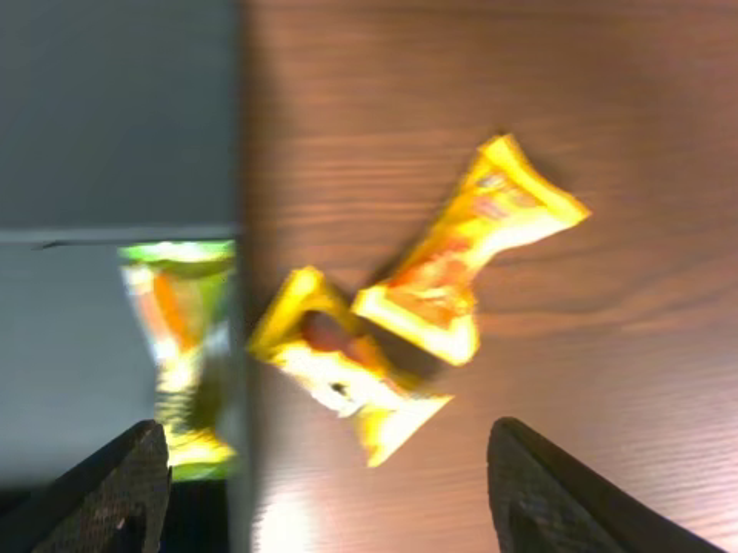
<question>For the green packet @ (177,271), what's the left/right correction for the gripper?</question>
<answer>left 7.6 centimetres</answer>
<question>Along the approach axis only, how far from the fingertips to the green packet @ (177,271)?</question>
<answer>16.6 centimetres</answer>
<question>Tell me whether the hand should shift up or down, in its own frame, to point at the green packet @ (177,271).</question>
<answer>down</answer>
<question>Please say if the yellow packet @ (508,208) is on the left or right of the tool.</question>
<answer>right</answer>
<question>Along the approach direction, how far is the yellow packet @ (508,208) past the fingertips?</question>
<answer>18.3 centimetres</answer>
